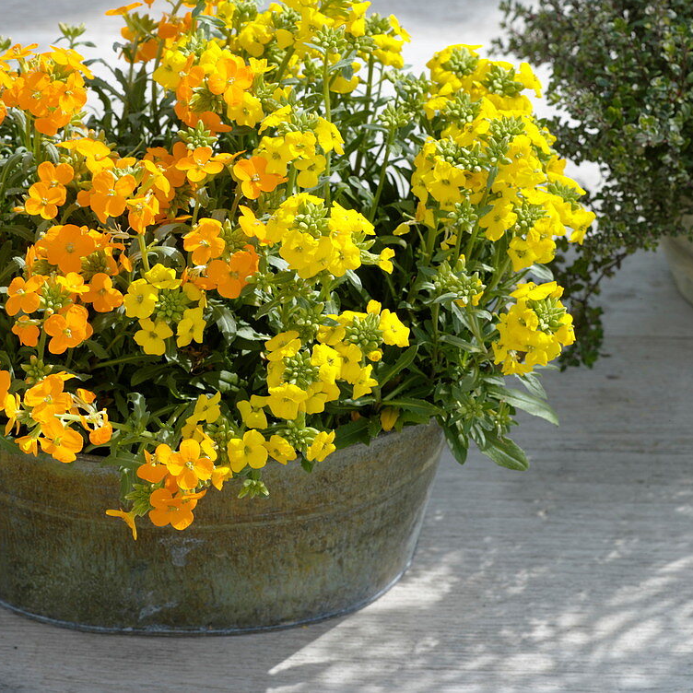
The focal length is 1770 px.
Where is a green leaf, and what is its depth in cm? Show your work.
Location: (526, 403)
Edges: (494, 389), (557, 418)
Size in pixels = √((557 − 494)² + (418 − 389)²) = 69 px
Real size ≈ 4.4 cm
Depth = focal length × real size ÷ size in pixels = 1770 × 4.4 ÷ 69 = 112.9 cm
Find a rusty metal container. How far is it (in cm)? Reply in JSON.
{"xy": [201, 562], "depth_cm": 112.7}
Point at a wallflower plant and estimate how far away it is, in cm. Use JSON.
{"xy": [179, 235], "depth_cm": 108.4}
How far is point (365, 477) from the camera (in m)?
1.111
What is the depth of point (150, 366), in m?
1.065
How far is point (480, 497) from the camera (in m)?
1.327
